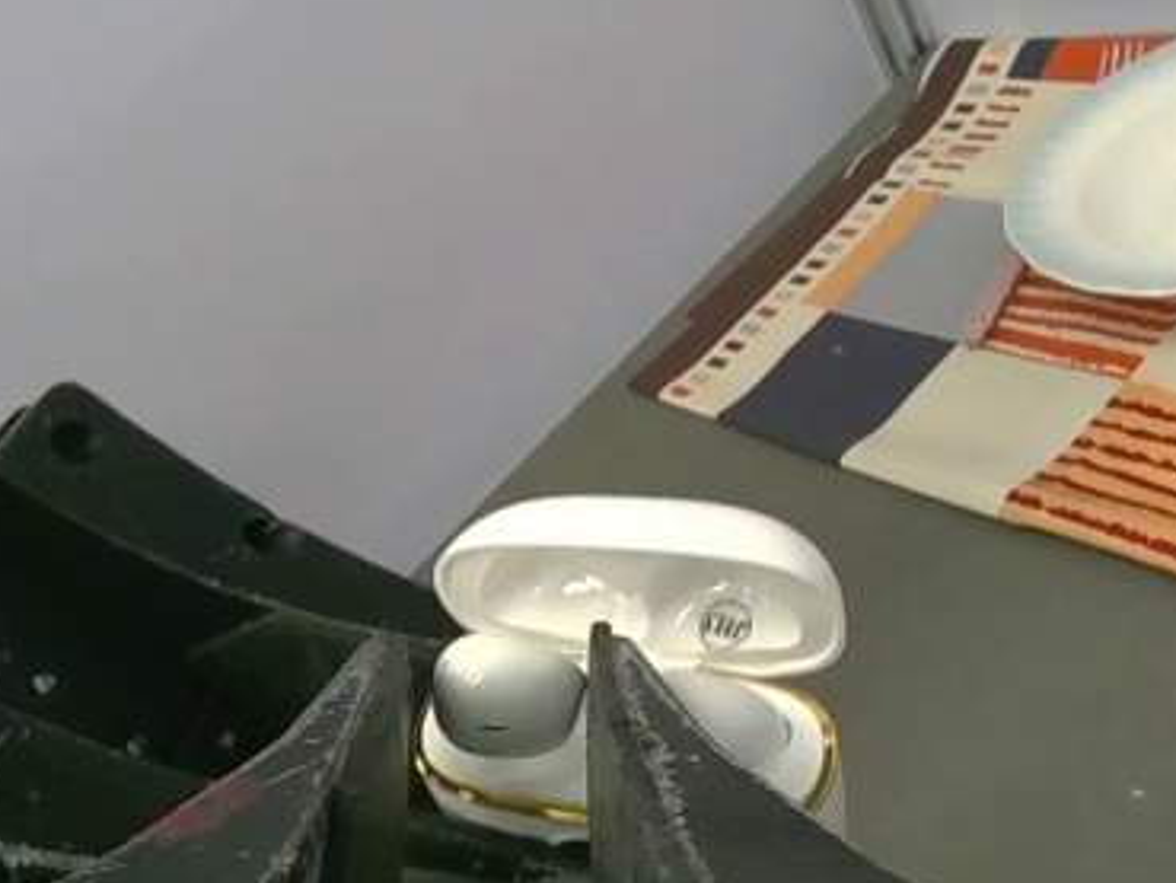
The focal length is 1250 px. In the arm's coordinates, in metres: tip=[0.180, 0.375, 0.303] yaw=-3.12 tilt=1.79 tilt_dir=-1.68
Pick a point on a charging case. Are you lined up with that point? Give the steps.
Charging case: at (721, 594)
Going straight down, the gripper lands at: (510, 673)
Offset right in the image ~ 0.025 m
Offset up in the image ~ 0.007 m
Image right, in the arm's axes = (cos(yaw), sin(yaw)) = (cos(-3.12), sin(-3.12)) = (-1.000, -0.022)
Image up, in the arm's axes = (-sin(yaw), cos(yaw)) = (0.022, -1.000)
Move = offset right * image right + offset up * image up = 0.025 * (-1.000, -0.022) + 0.007 * (0.022, -1.000) = (-0.025, -0.008) m
New position = tip + move = (0.180, 0.375) + (-0.025, -0.008) = (0.155, 0.367) m
Length of the move = sqrt((-0.025)**2 + (-0.008)**2) = 0.026 m
Lined up (within 0.02 m)? 0.026 >= 0.02, so no
